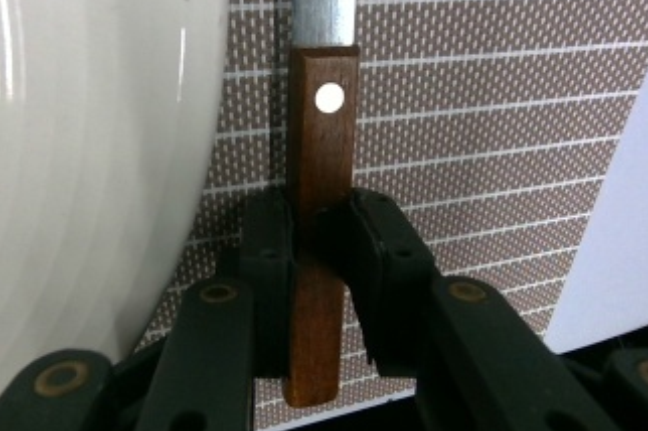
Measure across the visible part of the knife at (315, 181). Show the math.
Physical size: about 1.2 cm
Opposite edges: (287, 181), (351, 183)
Size in pixels = sqrt((351 - 287)^2 + (183 - 181)^2) = 64 px
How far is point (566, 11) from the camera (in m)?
0.103
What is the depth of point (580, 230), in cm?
13.9
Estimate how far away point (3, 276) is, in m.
0.063
